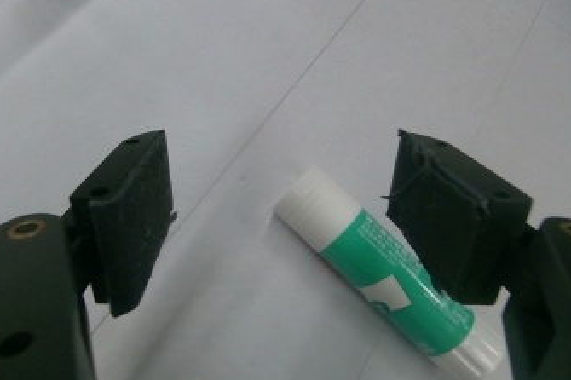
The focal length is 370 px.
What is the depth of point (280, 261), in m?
0.15
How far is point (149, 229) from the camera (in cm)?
9.3
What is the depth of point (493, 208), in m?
0.07
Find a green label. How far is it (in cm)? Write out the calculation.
Position in the image: (379, 266)
Opposite edges: (343, 234), (458, 343)
Apparent span = √((458 - 343)² + (343 - 234)²) = 158 px
Physical span ≈ 5.6 cm
Distance = focal length × physical span / apparent span = 370 × 5.6 / 158 = 13.1 cm
